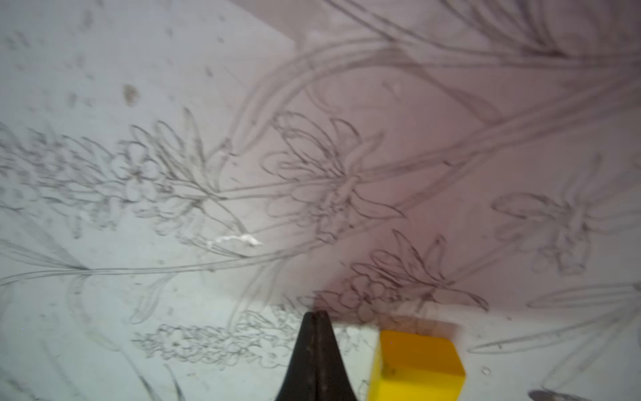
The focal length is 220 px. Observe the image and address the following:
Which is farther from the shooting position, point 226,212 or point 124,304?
point 124,304

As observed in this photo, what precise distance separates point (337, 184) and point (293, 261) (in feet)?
0.117

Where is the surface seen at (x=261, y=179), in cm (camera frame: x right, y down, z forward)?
(-2.0, -0.6, 8.2)

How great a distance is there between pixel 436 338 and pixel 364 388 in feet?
0.156

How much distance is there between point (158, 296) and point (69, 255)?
4.4 centimetres

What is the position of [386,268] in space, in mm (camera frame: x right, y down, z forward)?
(28, 26, 89)

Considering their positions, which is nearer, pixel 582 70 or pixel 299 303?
pixel 582 70

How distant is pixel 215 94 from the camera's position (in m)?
0.074

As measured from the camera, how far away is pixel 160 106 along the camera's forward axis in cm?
7.7

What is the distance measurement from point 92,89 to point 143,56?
0.078 feet

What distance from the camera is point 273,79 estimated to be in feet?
0.231

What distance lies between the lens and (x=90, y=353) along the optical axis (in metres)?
0.129

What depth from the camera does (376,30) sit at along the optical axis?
63 mm

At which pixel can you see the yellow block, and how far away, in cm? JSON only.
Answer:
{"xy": [416, 364], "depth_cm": 8.8}

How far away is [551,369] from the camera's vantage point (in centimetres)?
9.5

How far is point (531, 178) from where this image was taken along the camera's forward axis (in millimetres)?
71

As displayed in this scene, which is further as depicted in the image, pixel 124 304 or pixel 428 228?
pixel 124 304

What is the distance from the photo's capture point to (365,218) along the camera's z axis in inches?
3.25
